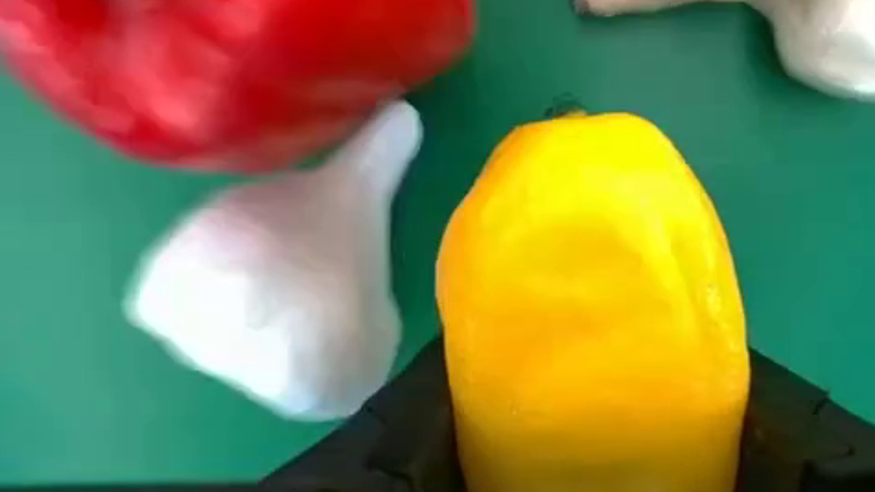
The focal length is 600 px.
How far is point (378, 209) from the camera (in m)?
0.131
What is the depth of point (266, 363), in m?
0.104
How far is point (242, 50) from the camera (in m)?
0.074
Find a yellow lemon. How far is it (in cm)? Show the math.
Location: (590, 290)
Endpoints: (448, 360), (743, 317)
Size in pixels = √((743 - 448)² + (360 - 317)²) = 298 px
True size ≈ 3.8 cm
Distance from the camera = focal length · true size / size in pixels = 600 · 3.8 / 298 = 7.7 cm
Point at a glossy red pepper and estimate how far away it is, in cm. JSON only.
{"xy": [221, 67], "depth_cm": 7.5}
